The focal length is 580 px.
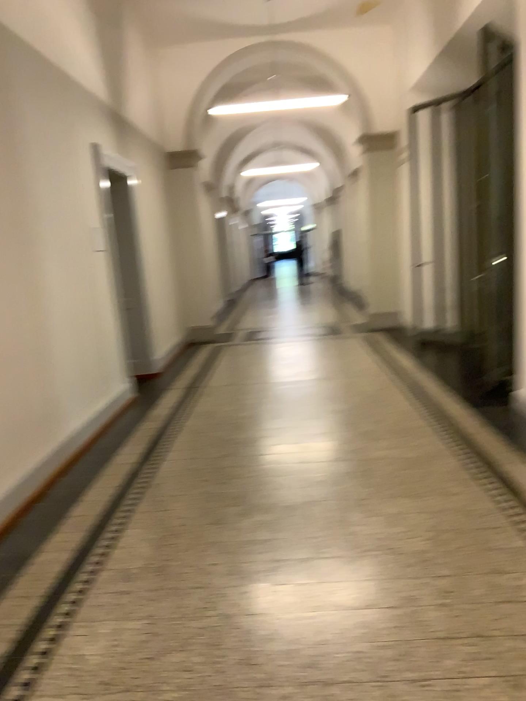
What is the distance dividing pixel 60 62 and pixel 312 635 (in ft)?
15.2

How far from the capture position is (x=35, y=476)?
372cm

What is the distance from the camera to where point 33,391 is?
3.81 meters

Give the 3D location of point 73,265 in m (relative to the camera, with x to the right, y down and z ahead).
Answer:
(-1.50, -0.65, 4.61)

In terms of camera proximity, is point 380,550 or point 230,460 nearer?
point 380,550

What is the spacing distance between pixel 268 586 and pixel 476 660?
872mm

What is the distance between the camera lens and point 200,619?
2328 millimetres

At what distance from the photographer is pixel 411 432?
436 centimetres

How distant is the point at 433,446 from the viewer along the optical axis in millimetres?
4043

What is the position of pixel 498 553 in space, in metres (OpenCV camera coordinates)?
(1.06, 0.93, 2.64)

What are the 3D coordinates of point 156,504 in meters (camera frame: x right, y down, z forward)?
(-0.63, 0.91, 3.44)

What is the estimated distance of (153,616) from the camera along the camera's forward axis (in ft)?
7.78

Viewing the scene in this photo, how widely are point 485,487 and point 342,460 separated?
93 centimetres

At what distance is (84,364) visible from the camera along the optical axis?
4.73 m

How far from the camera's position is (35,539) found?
3137 mm

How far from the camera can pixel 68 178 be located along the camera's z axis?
466 centimetres

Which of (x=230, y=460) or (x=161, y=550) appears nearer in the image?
(x=161, y=550)

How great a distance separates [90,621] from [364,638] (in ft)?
3.60

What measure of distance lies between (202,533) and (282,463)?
1037mm

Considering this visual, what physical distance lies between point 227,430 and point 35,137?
2595mm
